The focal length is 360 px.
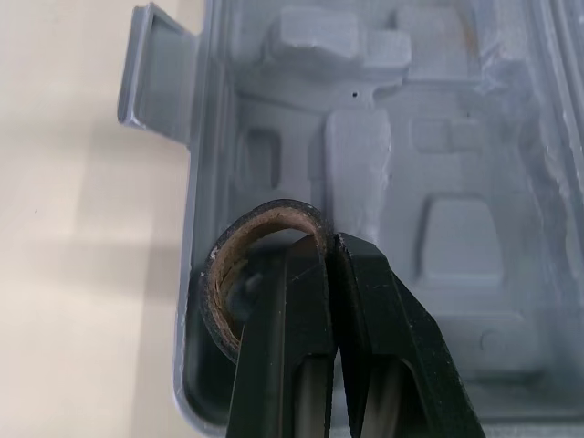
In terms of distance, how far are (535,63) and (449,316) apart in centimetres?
9.2

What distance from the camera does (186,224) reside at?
0.333 feet

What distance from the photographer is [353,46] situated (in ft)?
0.413

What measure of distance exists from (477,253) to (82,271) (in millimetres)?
128

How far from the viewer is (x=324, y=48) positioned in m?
0.125

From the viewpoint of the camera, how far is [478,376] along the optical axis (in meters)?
0.104

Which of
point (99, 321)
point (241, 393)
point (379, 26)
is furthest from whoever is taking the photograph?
point (379, 26)

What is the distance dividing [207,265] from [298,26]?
0.088 m

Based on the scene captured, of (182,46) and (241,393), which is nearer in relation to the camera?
(241,393)

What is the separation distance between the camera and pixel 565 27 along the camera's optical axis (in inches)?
4.78

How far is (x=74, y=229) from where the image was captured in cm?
12.1

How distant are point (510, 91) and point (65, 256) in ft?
0.541

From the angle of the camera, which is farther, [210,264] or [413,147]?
[413,147]

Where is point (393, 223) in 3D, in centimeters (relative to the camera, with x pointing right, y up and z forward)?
(3.3, -0.2, 11.6)

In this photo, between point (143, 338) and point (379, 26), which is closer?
point (143, 338)

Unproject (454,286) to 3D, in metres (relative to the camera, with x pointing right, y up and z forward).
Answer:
(0.051, -0.022, 0.111)

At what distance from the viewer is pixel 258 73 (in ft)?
0.422

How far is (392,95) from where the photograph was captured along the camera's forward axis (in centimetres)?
12.9

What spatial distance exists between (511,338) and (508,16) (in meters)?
0.112

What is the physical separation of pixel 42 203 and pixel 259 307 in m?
0.102

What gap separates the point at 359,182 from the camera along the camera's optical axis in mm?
112

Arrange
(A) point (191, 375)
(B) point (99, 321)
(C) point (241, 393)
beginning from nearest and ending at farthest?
(C) point (241, 393)
(A) point (191, 375)
(B) point (99, 321)

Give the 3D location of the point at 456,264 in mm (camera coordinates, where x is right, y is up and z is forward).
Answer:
(52, -15, 112)
